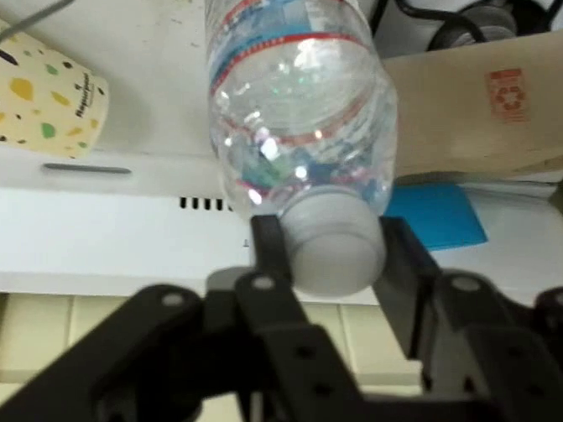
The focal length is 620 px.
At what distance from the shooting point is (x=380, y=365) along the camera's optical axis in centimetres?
56.2

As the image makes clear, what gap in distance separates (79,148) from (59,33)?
0.081 metres

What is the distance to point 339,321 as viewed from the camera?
58.0 centimetres

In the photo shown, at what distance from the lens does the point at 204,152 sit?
50.0cm

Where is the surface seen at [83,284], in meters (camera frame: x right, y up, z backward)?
(-0.170, -0.064, -0.516)

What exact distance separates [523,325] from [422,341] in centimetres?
2.2

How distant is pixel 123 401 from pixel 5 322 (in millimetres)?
473

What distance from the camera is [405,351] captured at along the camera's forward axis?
0.487 ft

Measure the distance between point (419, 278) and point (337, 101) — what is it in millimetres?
70

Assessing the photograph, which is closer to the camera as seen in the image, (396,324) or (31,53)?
(396,324)

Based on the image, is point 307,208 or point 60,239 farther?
point 60,239

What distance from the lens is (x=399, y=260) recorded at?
0.151 metres

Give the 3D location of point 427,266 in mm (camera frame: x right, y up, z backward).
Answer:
(32, -12, -143)

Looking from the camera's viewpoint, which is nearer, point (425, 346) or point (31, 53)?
point (425, 346)

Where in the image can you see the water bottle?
(297, 78)

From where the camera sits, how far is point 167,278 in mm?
520

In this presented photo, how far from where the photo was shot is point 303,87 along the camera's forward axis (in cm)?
19.1

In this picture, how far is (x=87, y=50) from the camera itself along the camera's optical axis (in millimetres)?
407
